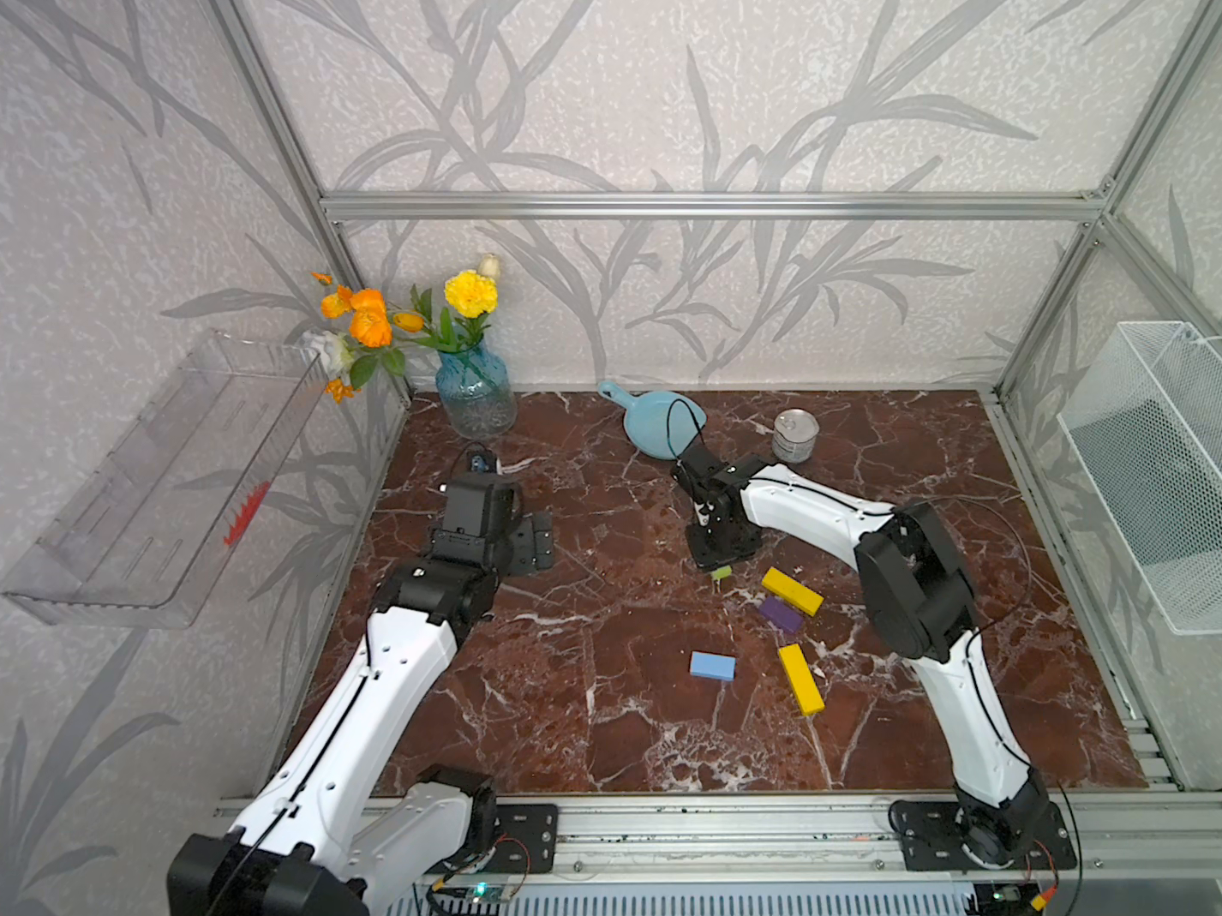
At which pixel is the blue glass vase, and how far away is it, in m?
(476, 391), 1.073 m
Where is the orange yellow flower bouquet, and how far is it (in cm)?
(377, 337), 80.9 cm
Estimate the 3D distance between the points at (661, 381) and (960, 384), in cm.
60.4
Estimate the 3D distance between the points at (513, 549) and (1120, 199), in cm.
99.6
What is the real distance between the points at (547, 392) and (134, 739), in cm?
77.0
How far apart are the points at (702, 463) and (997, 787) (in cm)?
47.2
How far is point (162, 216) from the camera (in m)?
0.70
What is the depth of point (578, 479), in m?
1.10
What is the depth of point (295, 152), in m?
0.88
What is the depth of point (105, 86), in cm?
63.0
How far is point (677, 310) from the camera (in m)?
1.14
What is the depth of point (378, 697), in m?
0.47
